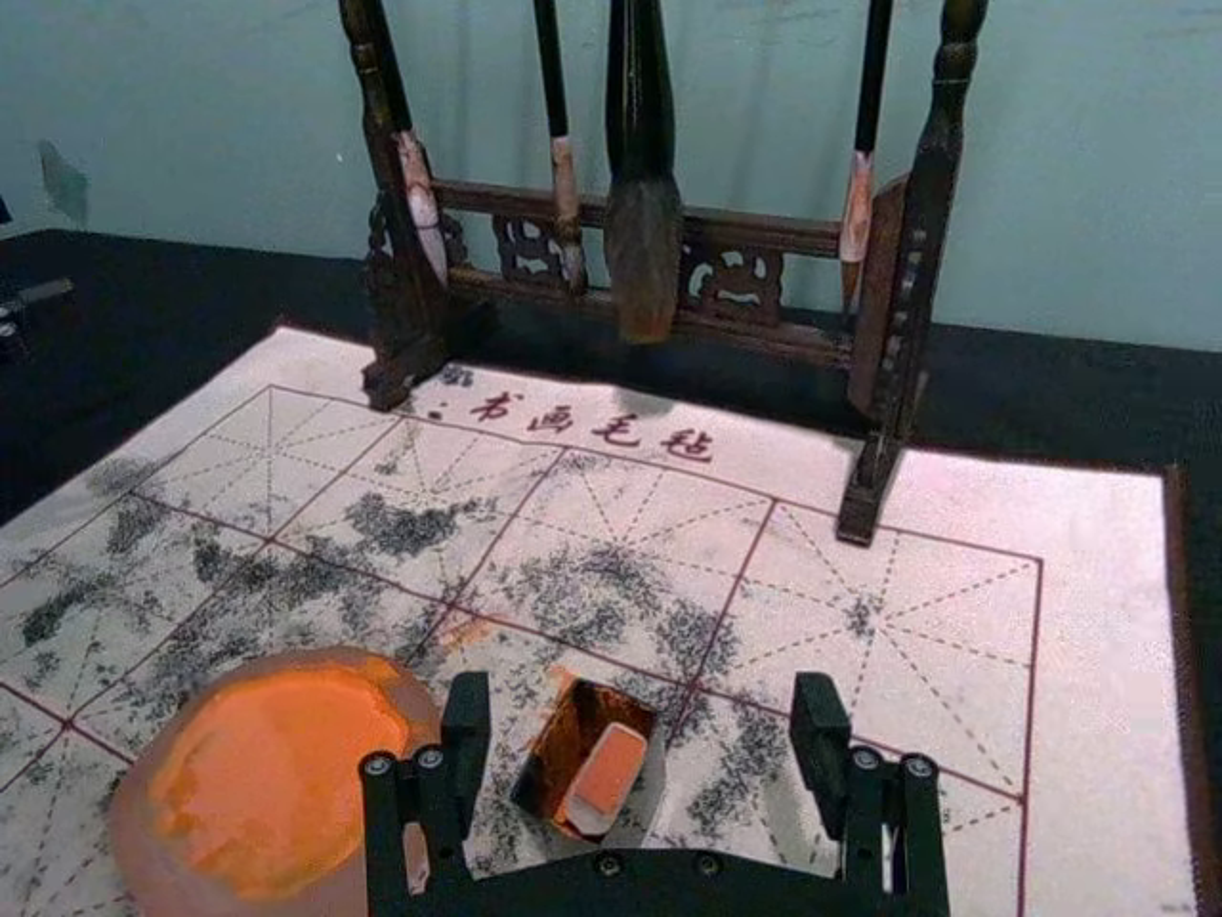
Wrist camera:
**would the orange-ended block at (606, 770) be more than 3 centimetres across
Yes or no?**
no

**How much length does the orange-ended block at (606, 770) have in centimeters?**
2.5 centimetres

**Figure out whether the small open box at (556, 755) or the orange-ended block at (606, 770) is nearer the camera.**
the orange-ended block

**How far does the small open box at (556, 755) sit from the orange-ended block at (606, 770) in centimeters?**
4.2 centimetres

